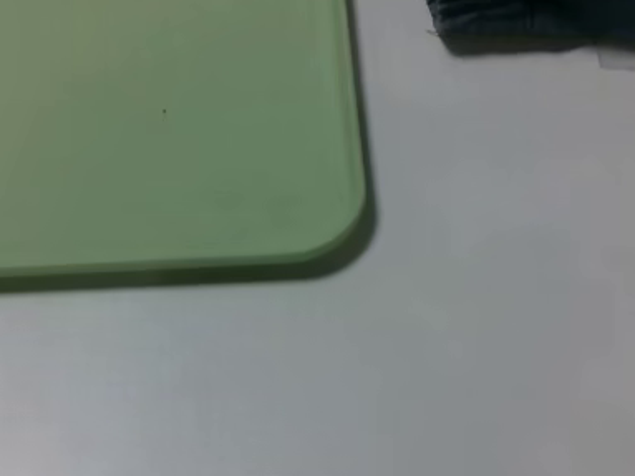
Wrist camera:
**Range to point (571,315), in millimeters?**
405mm

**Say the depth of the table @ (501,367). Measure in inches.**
15.4in

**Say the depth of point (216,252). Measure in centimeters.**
41.9cm

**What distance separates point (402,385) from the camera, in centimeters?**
38.7cm

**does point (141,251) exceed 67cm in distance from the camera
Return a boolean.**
False

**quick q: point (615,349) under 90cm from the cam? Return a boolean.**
True

